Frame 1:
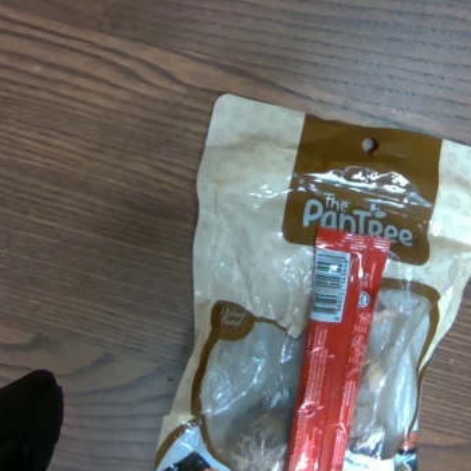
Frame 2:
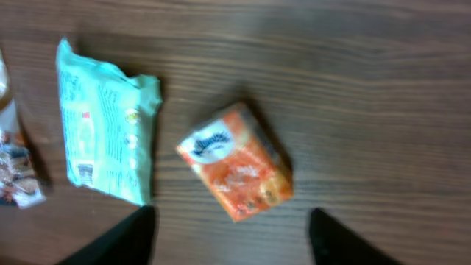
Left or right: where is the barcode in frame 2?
left
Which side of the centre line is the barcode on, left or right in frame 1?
right
